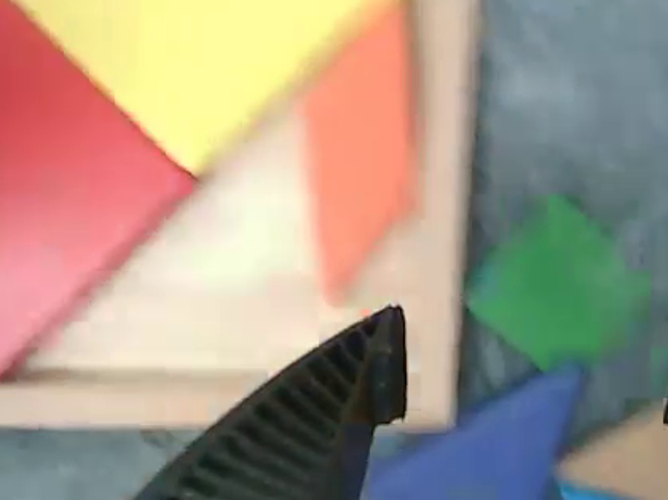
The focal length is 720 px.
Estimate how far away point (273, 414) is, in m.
0.099
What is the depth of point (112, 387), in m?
0.174
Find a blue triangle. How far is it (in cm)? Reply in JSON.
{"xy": [487, 449], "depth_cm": 18.1}
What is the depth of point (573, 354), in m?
0.182
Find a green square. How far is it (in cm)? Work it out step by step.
Location: (558, 282)
Opposite edges: (514, 346), (610, 236)
Size in the image = √((610 − 514)² + (346 − 236)²) = 146 px
Physical size ≈ 3.6 cm
Depth = focal length × physical size / size in the image = 720 × 3.6 / 146 = 17.8 cm
